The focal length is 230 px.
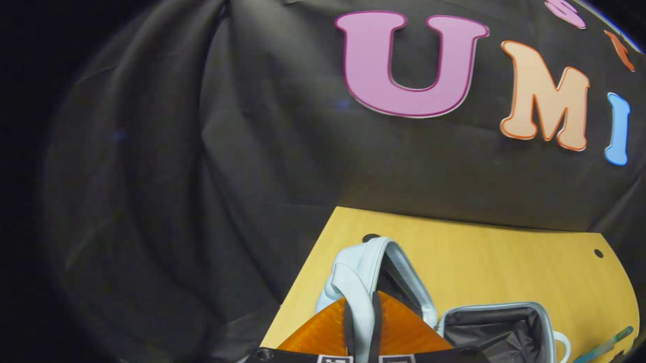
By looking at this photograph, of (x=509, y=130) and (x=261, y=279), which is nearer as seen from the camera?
(x=509, y=130)

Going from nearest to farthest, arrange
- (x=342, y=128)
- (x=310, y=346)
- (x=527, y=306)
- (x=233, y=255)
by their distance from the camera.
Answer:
(x=310, y=346) < (x=527, y=306) < (x=342, y=128) < (x=233, y=255)

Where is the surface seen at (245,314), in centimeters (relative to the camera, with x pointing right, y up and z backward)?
(-36.1, -60.4, -72.8)

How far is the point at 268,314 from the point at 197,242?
487mm

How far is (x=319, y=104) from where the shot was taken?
522 mm

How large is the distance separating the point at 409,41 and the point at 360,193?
0.481 meters

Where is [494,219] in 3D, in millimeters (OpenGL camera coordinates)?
(507, -121, -507)

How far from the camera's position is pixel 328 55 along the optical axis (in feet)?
1.443

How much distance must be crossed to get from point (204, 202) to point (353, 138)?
1.618 ft

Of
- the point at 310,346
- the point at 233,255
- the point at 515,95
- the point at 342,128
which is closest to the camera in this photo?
the point at 310,346

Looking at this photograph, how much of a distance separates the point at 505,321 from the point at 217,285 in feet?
2.798

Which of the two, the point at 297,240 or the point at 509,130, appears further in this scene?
the point at 297,240

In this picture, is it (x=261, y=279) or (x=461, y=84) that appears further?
(x=261, y=279)

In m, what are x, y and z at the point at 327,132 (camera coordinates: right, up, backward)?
(0.008, 0.143, -0.562)

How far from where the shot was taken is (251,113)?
0.582 m

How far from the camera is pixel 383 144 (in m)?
0.524

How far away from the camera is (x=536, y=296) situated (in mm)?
252

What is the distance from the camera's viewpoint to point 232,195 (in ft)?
2.266

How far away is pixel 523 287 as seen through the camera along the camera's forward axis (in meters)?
0.288

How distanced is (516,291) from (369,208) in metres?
0.498

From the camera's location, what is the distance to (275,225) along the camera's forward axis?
75.3 centimetres

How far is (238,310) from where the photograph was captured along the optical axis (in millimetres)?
707

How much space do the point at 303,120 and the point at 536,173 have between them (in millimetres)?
643
